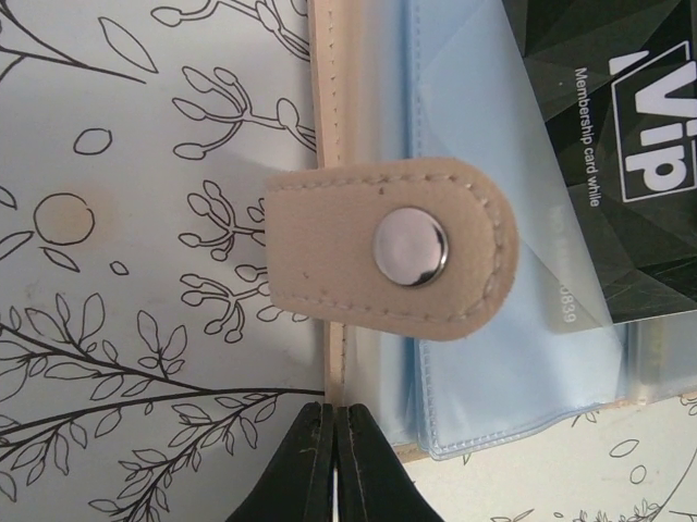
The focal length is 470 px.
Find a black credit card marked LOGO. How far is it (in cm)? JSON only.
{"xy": [657, 124], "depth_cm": 9.6}
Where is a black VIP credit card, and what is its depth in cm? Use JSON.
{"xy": [657, 73], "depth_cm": 9.4}
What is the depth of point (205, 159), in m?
0.085
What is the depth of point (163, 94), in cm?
8.2
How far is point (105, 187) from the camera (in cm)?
8.0
